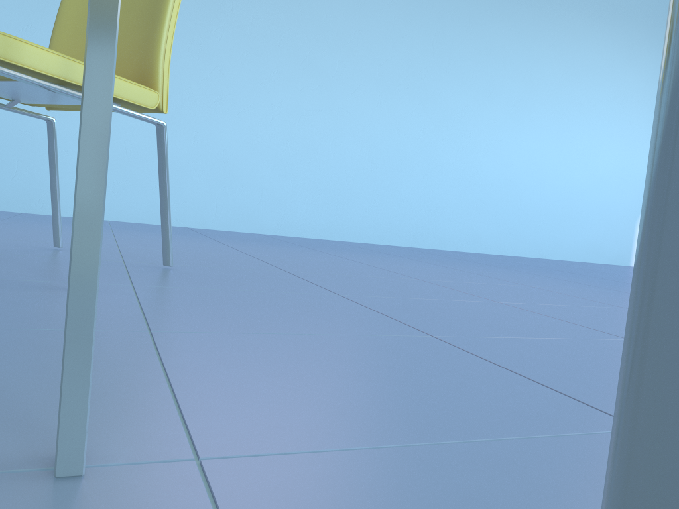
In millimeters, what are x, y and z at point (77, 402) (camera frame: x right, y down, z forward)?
(-144, 81, 323)

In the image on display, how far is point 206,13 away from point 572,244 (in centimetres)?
272

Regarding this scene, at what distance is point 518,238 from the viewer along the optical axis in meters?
3.83

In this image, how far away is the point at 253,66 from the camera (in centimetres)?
316

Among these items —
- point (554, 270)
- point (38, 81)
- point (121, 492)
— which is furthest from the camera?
point (554, 270)

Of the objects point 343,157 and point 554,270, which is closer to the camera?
point 554,270

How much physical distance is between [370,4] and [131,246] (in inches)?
90.2

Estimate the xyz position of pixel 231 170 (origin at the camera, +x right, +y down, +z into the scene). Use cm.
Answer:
(-58, -45, 318)

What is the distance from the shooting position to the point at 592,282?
2.22m

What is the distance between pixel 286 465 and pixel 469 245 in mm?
3457

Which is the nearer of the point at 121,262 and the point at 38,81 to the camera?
the point at 38,81

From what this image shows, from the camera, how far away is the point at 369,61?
3373mm

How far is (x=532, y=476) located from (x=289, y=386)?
227 millimetres

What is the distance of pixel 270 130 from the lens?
323 centimetres

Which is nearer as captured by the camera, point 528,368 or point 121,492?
point 121,492

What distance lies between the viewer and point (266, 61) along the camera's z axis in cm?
318

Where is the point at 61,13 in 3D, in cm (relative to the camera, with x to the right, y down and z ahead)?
(-64, -55, 135)

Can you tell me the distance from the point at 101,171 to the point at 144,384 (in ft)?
0.80

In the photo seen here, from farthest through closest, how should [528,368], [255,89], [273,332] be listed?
1. [255,89]
2. [273,332]
3. [528,368]

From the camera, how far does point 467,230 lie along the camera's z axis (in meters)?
3.70

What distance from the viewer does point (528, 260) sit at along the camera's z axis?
350 cm

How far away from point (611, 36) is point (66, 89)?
407cm

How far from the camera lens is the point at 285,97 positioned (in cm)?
323
